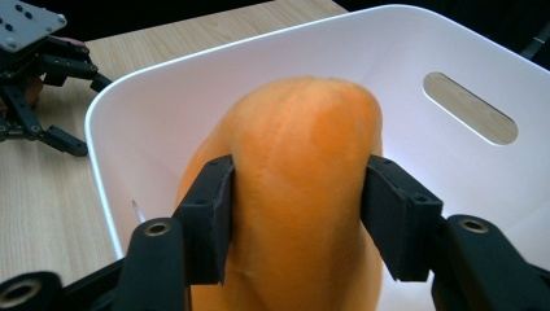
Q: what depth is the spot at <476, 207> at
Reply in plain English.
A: The camera is 234 mm from the spot at <476, 207>.
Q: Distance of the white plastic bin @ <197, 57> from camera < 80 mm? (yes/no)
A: no
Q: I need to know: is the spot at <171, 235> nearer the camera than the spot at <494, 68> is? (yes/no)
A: yes
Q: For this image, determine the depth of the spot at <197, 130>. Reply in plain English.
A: 198 mm or so.
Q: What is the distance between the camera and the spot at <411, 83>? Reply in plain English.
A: I'd estimate 251 mm.
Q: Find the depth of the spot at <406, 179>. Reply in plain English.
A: Close to 80 mm.
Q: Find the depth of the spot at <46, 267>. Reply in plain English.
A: 230 mm.
